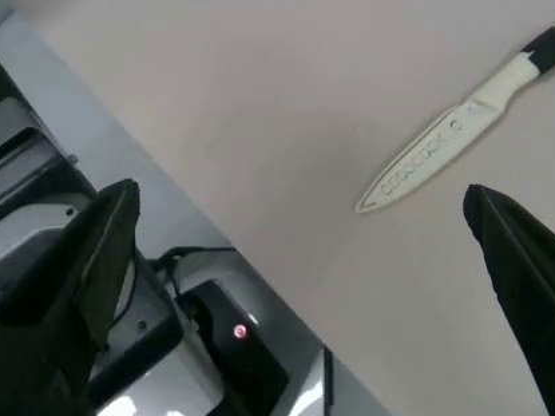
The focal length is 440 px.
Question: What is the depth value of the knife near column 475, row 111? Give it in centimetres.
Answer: 30.5 centimetres

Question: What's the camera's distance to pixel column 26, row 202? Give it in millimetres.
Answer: 416 millimetres

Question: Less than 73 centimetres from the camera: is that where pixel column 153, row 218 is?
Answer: nope

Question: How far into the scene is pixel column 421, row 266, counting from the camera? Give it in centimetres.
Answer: 28.7 centimetres

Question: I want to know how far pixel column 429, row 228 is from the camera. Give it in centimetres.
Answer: 29.3 centimetres

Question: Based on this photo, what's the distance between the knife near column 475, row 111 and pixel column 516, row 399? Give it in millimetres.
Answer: 186 millimetres

